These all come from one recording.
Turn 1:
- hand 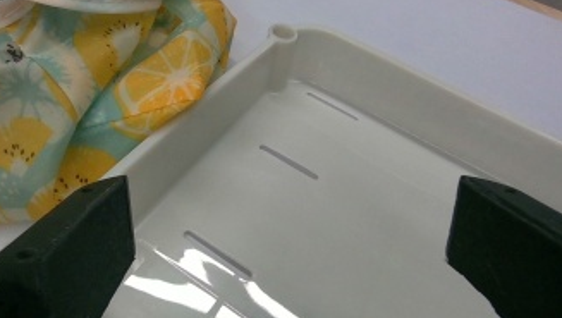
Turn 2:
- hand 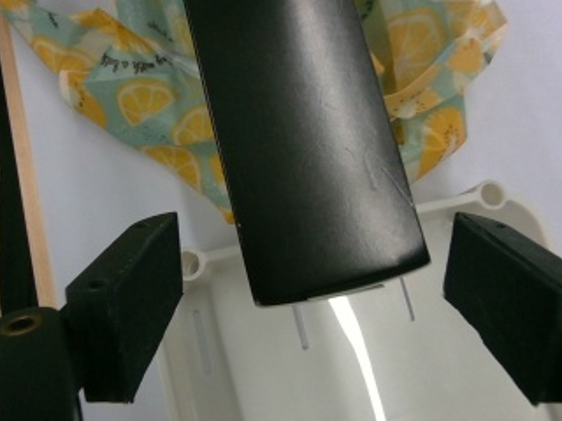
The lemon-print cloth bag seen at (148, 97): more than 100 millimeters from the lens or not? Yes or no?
yes

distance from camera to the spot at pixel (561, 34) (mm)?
about 265 millimeters

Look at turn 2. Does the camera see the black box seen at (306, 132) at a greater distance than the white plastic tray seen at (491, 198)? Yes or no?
no

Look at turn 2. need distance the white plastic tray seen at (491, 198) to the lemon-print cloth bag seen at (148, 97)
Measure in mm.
about 180 millimeters

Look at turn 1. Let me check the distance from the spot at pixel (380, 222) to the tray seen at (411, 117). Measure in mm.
about 69 millimeters

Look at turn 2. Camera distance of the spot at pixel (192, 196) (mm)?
about 228 millimeters

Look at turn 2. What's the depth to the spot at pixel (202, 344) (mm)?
about 209 millimeters

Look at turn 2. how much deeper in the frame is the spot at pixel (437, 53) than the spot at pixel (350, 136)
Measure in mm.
about 70 millimeters

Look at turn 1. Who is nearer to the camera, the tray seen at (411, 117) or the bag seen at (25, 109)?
the bag

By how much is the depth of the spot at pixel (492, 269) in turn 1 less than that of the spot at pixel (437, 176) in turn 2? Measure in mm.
153 millimeters

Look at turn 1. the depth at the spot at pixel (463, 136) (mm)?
about 210 millimeters

